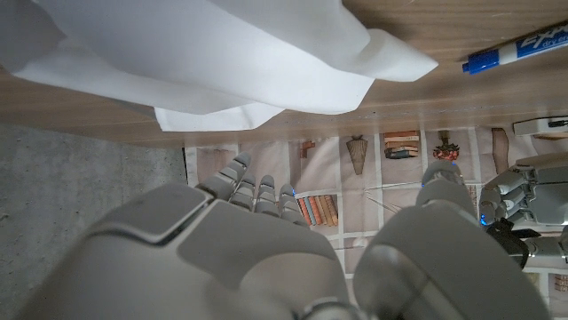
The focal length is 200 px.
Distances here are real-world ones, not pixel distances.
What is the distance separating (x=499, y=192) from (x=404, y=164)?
47.0 centimetres

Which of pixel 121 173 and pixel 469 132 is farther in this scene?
pixel 469 132

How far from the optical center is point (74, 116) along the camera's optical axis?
0.31m

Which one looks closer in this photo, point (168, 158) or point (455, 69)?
point (455, 69)

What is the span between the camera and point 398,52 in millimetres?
144

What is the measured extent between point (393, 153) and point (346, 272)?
0.44 metres

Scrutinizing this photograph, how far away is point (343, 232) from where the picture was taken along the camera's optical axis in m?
0.73

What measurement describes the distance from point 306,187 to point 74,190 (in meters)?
0.60

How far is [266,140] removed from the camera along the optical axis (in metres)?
0.68

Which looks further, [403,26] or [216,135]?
[216,135]

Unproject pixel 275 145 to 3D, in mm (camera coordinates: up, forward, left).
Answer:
(73, 723, 44)

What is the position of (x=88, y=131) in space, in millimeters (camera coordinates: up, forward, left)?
(67, 397, 401)

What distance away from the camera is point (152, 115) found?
1.097ft

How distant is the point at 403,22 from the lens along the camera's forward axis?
0.15 meters

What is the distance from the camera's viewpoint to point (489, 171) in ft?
2.35

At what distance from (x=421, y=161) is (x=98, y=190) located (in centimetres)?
96.9

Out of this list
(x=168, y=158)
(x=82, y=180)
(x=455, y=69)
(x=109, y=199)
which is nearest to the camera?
(x=455, y=69)

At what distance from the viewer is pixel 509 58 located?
19.7 cm

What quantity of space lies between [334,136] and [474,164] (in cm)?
52.2

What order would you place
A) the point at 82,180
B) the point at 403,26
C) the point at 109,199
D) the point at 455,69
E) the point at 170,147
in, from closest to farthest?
1. the point at 403,26
2. the point at 455,69
3. the point at 82,180
4. the point at 109,199
5. the point at 170,147

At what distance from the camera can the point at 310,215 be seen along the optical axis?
0.73 meters

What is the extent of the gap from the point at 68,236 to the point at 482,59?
27.72 inches

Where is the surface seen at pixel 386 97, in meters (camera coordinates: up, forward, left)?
(0.110, 0.336, -0.168)
